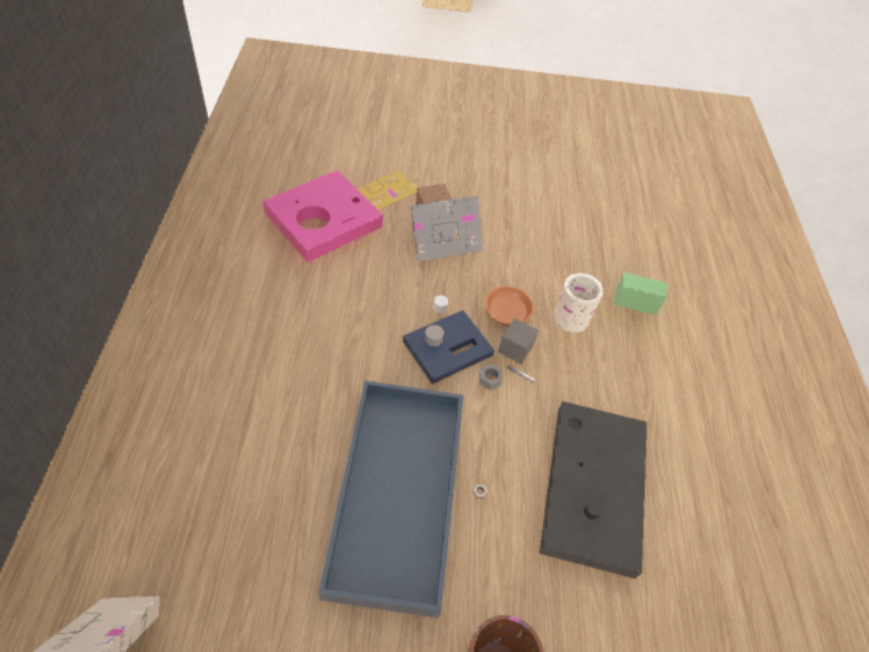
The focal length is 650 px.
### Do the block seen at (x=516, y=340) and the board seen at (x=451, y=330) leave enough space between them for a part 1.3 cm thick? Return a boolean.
false

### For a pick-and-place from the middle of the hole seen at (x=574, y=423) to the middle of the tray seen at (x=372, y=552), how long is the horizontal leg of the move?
around 21.2 cm

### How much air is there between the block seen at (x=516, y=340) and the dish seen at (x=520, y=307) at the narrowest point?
around 0.5 cm

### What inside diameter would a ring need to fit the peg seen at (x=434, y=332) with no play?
around 2.2 cm

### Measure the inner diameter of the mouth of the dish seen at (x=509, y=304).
around 5.9 cm

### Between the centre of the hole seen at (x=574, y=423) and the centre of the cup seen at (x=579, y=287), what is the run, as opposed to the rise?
around 16.9 cm

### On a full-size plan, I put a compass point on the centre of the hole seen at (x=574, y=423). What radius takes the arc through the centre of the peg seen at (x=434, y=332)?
around 19.5 cm

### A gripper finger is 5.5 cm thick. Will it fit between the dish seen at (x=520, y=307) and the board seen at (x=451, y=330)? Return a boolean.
false

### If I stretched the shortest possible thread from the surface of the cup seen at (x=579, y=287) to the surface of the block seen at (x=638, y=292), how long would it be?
around 4.3 cm

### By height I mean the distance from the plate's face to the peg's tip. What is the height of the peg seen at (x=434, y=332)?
around 1.4 cm

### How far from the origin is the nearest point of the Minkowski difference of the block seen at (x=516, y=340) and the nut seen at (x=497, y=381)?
around 2.9 cm

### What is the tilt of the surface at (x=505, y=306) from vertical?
around 90°

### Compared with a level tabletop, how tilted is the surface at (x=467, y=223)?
around 53°

